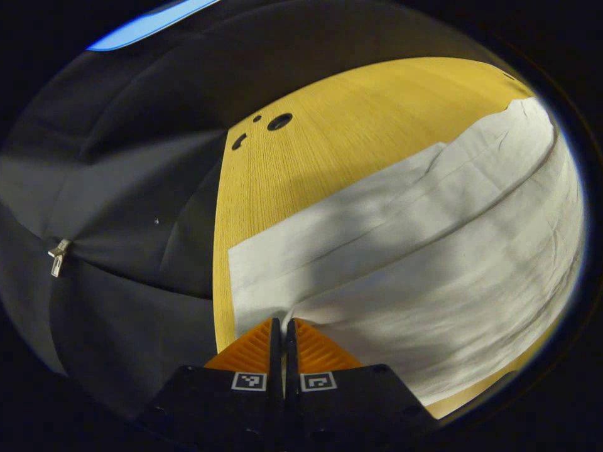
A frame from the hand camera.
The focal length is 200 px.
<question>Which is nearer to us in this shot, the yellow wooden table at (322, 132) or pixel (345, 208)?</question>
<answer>pixel (345, 208)</answer>
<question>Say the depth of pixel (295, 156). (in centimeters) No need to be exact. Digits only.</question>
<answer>25</answer>
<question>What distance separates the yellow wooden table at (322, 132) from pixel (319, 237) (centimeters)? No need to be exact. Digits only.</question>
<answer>18</answer>
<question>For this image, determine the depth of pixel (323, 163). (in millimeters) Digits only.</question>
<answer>222</answer>
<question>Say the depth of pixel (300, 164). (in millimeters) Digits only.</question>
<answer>240</answer>
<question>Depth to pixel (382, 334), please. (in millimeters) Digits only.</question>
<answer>107</answer>
